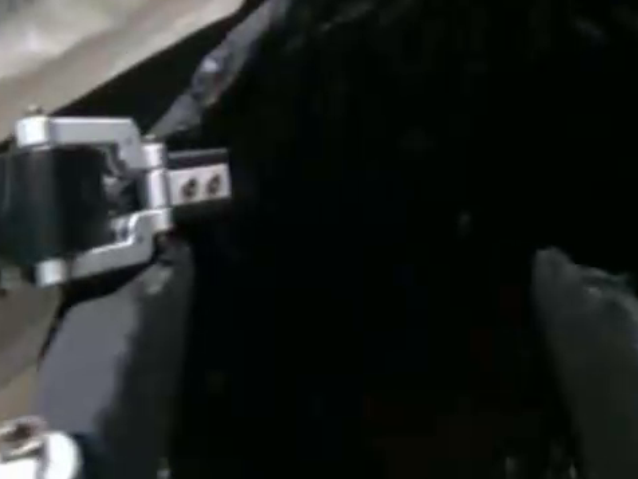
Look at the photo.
**whats closer to the camera pixel 627,442 or pixel 150,224
Reply in plain English.**
Measured from the camera, the closer of pixel 627,442 and pixel 150,224 is pixel 627,442.

**Looking at this photo, what's the depth of pixel 267,118? A rough figure will do. Reply in plain English.**
Judging by eye, pixel 267,118 is 11 inches from the camera.

**Need to know how much deeper pixel 101,102 is than pixel 321,65. A rough figure will do. Reply in plain English.**
The distance from the camera to pixel 101,102 exceeds that to pixel 321,65 by 16 inches.

